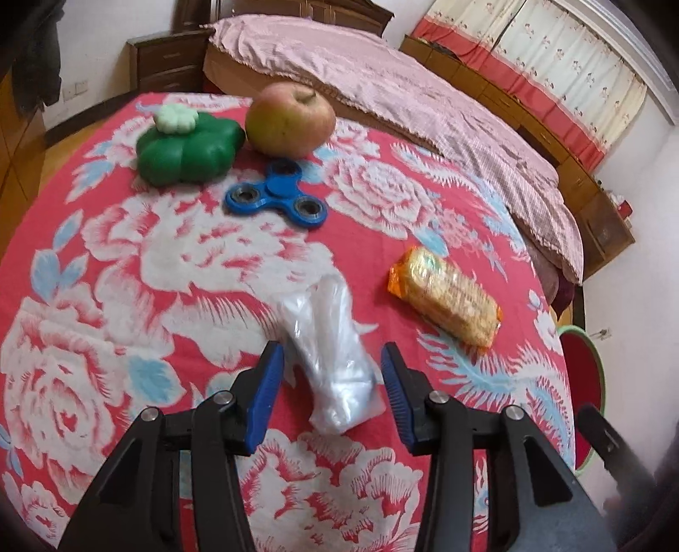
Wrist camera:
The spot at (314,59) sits 70.2 centimeters from the camera.
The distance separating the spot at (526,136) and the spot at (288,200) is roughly 299.3 centimeters.
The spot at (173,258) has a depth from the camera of 13.2 centimeters.
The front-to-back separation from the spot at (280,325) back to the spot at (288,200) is 3.8 centimeters.
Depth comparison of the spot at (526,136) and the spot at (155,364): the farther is the spot at (526,136).
